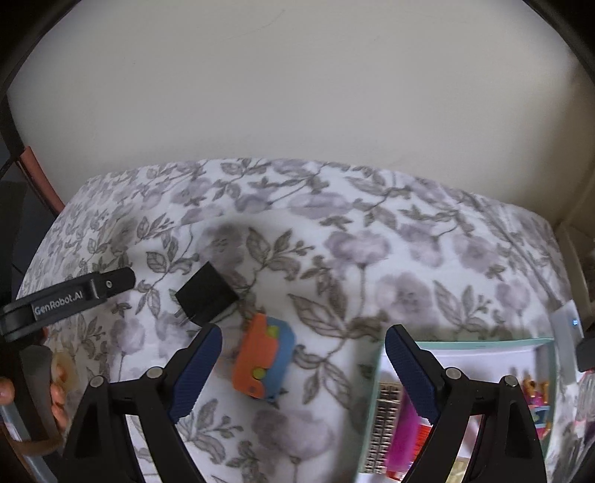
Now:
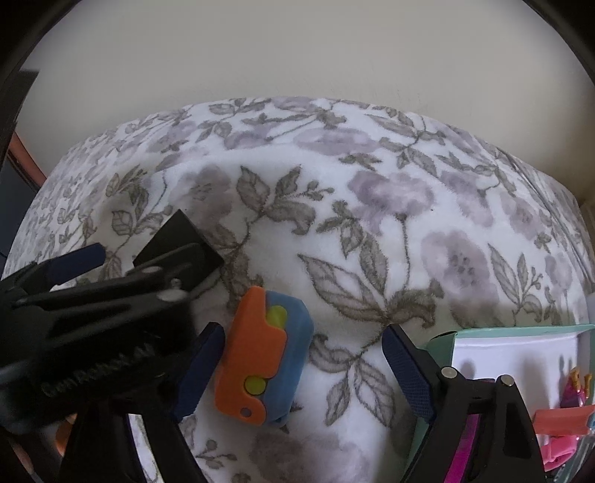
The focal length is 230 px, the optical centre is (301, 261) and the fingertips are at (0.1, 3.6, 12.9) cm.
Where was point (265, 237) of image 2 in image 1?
[266, 281]
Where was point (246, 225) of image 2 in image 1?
[253, 272]
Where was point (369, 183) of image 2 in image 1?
[339, 242]
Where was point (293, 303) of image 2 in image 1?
[283, 324]
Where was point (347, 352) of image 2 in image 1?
[318, 356]
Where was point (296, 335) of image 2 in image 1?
[285, 343]
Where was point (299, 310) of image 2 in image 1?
[287, 328]
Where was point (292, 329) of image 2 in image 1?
[283, 340]
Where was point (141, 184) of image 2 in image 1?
[171, 233]
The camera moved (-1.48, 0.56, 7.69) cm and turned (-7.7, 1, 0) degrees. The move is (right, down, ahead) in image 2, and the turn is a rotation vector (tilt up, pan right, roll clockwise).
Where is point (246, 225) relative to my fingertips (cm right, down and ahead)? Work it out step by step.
Match in image 1: (253, 272)
Lens distortion: too large to triangulate
Depth by eye ≈ 15.8 cm
Right of the camera ≈ -3.9 cm
Down from the camera ≈ -2.6 cm
Offset = (right, down, depth) − fingertips = (-3.9, -2.6, 15.8) − (0.1, 3.6, 12.9) = (-4.0, -6.2, 2.9) cm
Would closing now pinch that exact spot? no
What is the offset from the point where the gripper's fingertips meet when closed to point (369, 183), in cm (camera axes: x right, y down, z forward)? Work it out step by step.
Match in image 1: (339, 242)
Lens distortion: too large to triangulate
Depth by eye ≈ 16.7 cm
Right of the camera ≈ 5.3 cm
Down from the camera ≈ -6.1 cm
Offset = (right, down, depth) − fingertips = (5.3, -6.1, 16.7) − (0.1, 3.6, 12.9) = (5.2, -9.7, 3.8) cm
Would closing now pinch that exact spot? no
